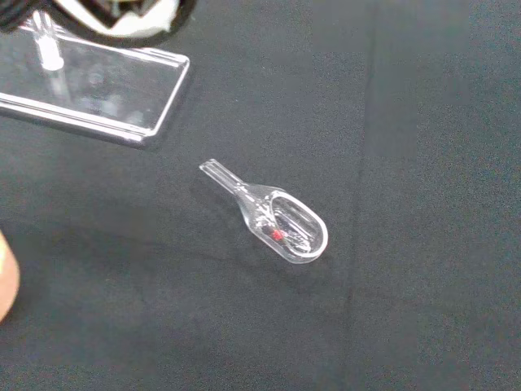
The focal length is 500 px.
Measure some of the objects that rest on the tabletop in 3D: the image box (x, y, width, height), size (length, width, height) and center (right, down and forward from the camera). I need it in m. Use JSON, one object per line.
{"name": "clear glass scoop", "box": [199, 160, 129, 104], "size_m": [0.103, 0.029, 0.027], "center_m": [-0.002, 0.008, 0.336]}

